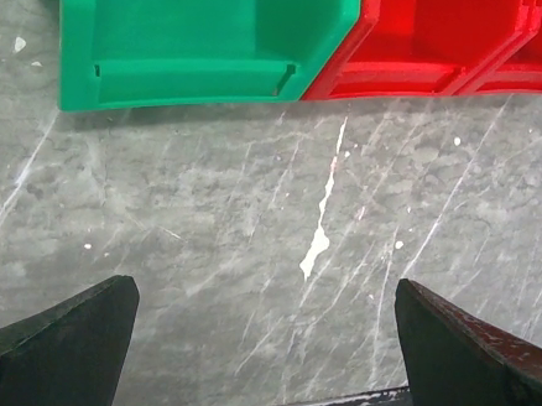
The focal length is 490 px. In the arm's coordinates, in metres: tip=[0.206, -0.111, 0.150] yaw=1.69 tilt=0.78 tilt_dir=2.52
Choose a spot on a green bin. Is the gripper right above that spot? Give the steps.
Green bin: at (178, 14)
Spot straight below the gripper: (144, 191)
Error right in the picture ≈ 0.025 m
Error up in the picture ≈ 0.091 m
Picture right, in the arm's axes = (cos(yaw), sin(yaw)) = (cos(1.69), sin(1.69)) = (-0.119, 0.993)
Picture up, in the arm's axes = (-sin(yaw), cos(yaw)) = (-0.993, -0.119)
Move = error right × picture right + error up × picture up = 0.025 × (-0.119, 0.993) + 0.091 × (-0.993, -0.119) = (-0.093, 0.014) m
Target = tip + move = (0.206, -0.111) + (-0.093, 0.014) = (0.113, -0.097) m
Length of the move = √((-0.093)² + 0.014²) = 0.094 m
Lined up (within 0.02 m)? 0.094 ≥ 0.02, so no
